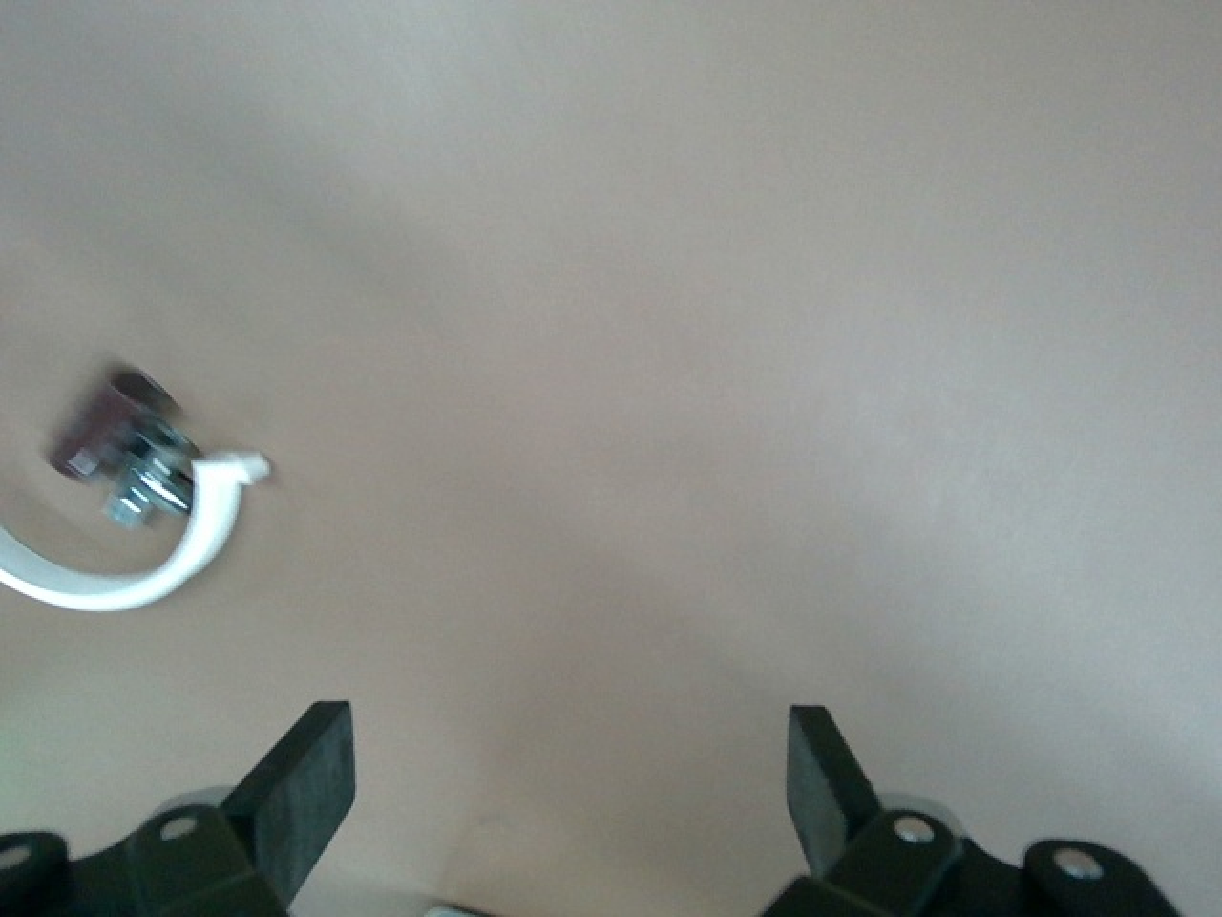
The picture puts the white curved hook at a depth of 39.2 cm.
